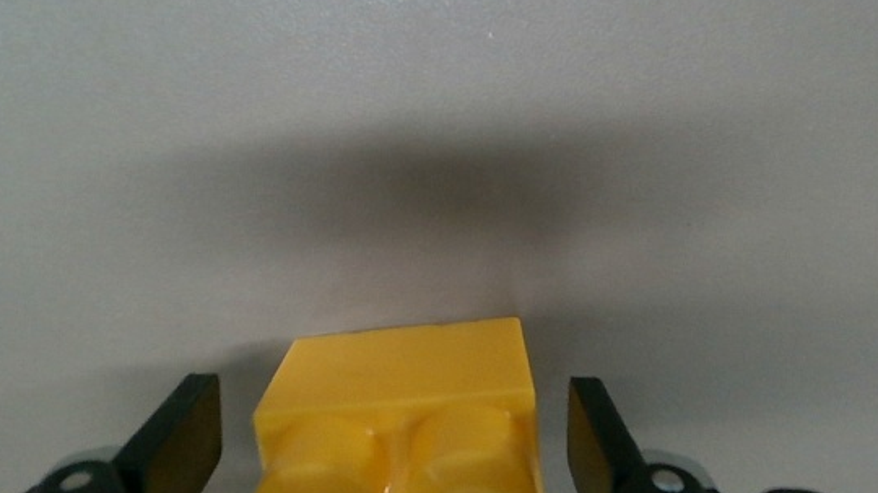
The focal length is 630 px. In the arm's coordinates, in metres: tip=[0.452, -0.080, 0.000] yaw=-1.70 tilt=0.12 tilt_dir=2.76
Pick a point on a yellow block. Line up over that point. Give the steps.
Yellow block: at (399, 409)
Going straight down, the gripper lands at: (396, 393)
Error right in the picture ≈ 0.003 m
Error up in the picture ≈ 0.014 m, ignoring height (the point only appears below the landing spot because of the viewpoint)
Picture right, in the arm's axes = (cos(yaw), sin(yaw)) = (cos(-1.70), sin(-1.70)) = (-0.129, -0.992)
Picture up, in the arm's axes = (-sin(yaw), cos(yaw)) = (0.992, -0.129)
Move = error right × picture right + error up × picture up = 0.003 × (-0.129, -0.992) + 0.014 × (0.992, -0.129) = (0.014, -0.005) m
Target = tip + move = (0.452, -0.080) + (0.014, -0.005) = (0.466, -0.085) m
Length of the move = √(0.014² + (-0.005)²) = 0.015 m
Already lined up (within 0.02 m)? 0.015 < 0.02, so yes
